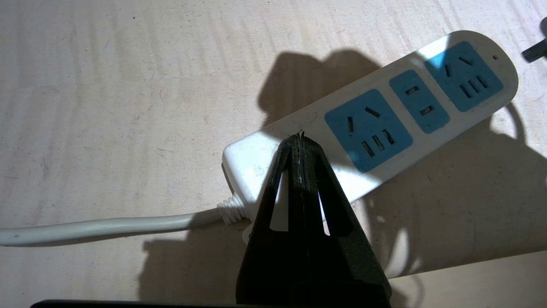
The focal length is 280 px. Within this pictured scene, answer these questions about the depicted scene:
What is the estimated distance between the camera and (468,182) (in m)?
0.167

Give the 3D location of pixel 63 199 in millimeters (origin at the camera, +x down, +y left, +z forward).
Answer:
(20, 105, 137)

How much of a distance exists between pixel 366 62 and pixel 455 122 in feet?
0.210

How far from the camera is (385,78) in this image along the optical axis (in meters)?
0.142

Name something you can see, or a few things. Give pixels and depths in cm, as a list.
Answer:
- strip [384,124]: 13.7 cm

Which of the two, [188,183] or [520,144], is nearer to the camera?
[188,183]

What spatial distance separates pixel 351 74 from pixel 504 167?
0.111m

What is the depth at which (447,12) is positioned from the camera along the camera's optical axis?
0.186 m

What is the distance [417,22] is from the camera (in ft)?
0.597

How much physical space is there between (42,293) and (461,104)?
236 mm

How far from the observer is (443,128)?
0.458 feet

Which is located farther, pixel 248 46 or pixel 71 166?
pixel 248 46

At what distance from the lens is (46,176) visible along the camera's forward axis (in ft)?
0.449

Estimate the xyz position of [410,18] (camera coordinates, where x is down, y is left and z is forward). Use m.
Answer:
(-0.093, -0.089, 0.182)

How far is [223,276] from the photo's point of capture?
146 millimetres

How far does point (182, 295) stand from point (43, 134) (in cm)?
10.9

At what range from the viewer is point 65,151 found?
140mm
